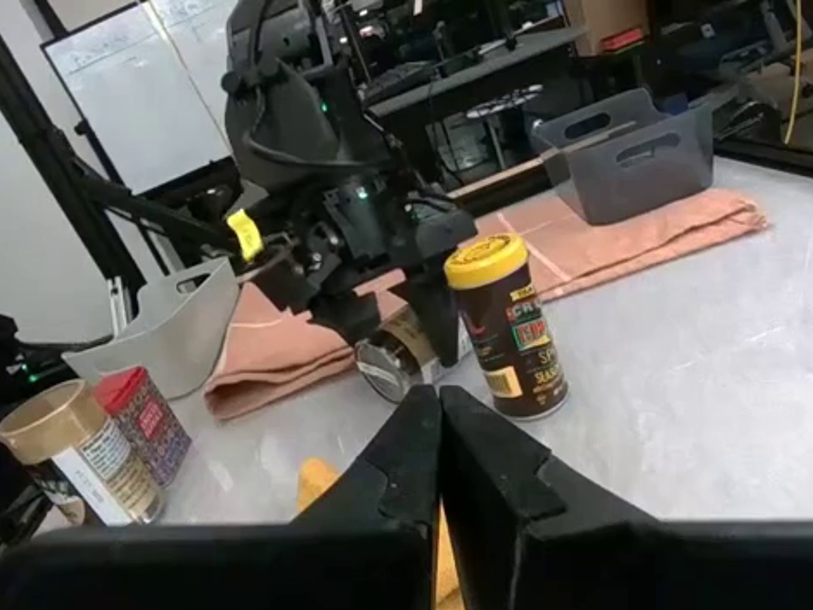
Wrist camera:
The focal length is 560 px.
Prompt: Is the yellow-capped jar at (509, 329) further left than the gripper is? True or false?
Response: false

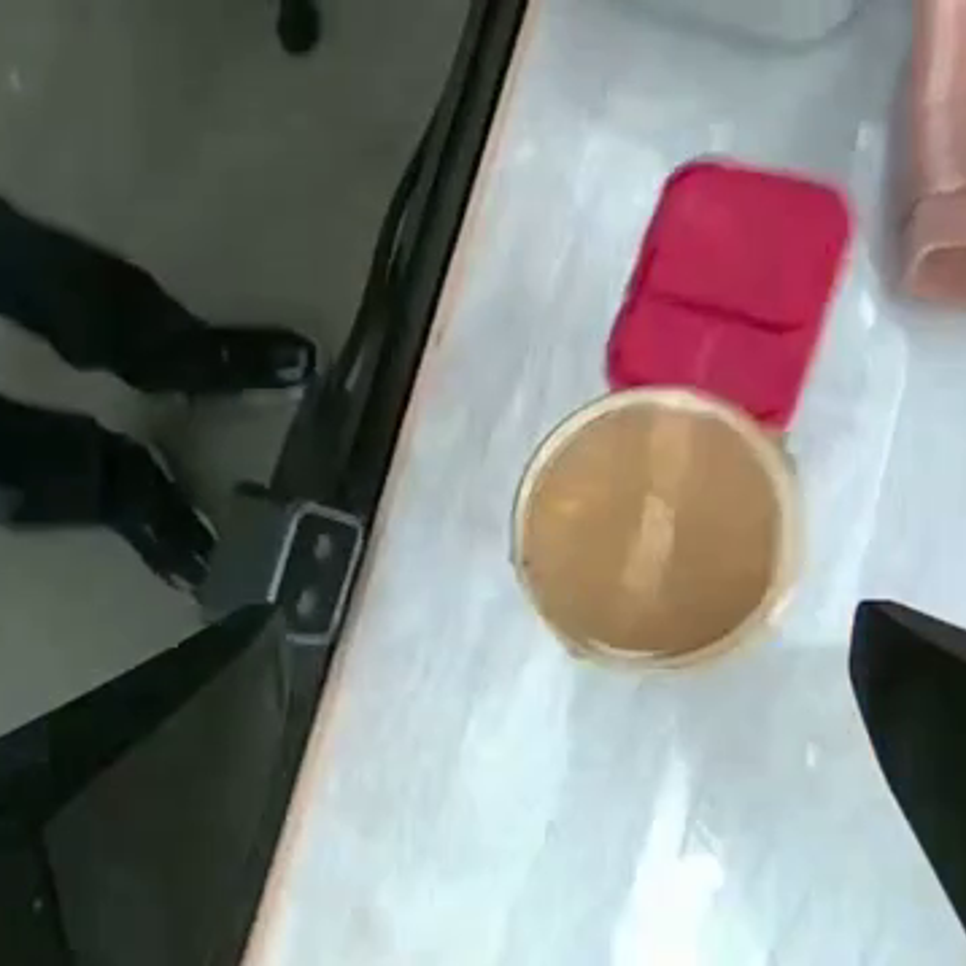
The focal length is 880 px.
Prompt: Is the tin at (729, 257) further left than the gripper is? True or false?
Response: false

